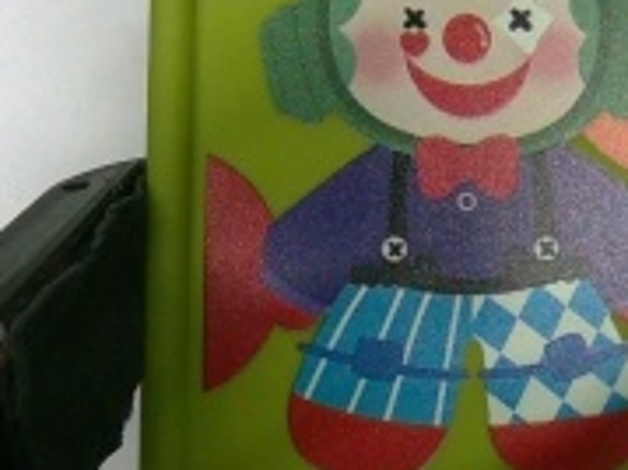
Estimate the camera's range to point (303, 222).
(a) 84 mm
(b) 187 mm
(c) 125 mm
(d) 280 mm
a
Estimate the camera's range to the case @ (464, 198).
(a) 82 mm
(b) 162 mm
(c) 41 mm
a
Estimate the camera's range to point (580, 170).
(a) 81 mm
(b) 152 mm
a
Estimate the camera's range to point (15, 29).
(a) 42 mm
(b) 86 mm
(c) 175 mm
c
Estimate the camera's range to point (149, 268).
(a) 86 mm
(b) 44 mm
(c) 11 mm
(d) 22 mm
a
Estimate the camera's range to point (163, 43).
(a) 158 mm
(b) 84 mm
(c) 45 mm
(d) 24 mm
b
